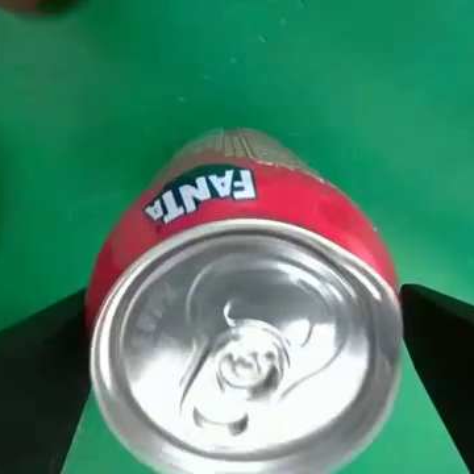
**Euclidean distance, fingertips → the red Fanta can at (245, 328) in meters?**
Roughly 0.033m.

